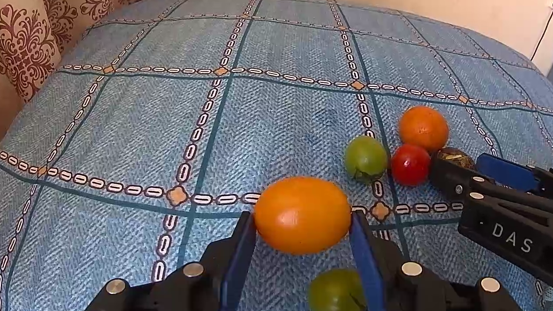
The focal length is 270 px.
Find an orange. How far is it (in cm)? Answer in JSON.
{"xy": [301, 214], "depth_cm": 10.8}
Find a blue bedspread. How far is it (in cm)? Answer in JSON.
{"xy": [184, 103], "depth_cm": 20.3}
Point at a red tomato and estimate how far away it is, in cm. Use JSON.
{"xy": [411, 161], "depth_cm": 16.4}
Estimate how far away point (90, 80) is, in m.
0.20
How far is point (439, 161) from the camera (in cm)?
16.7
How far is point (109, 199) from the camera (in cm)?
13.8
